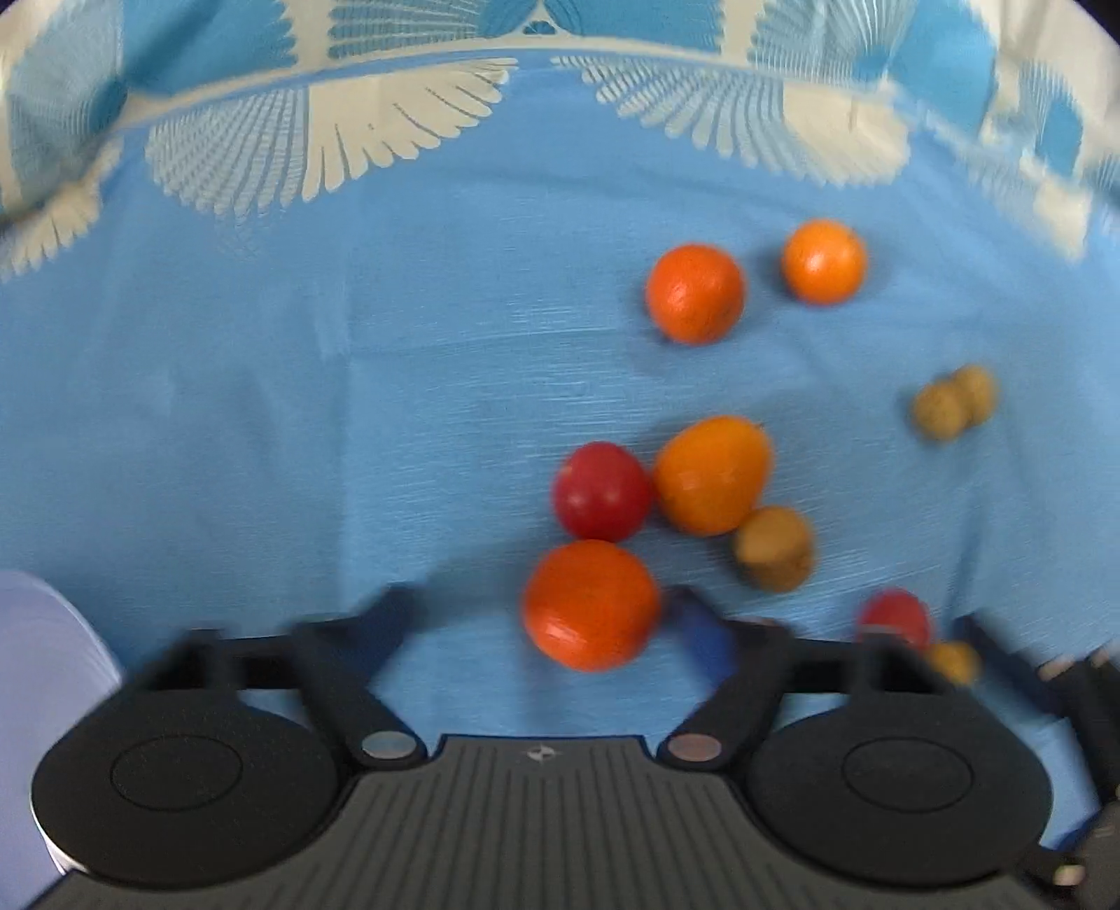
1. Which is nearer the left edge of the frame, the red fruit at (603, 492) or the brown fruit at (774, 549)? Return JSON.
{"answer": "the red fruit"}
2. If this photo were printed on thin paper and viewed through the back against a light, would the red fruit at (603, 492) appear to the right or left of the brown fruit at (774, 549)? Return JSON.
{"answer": "right"}
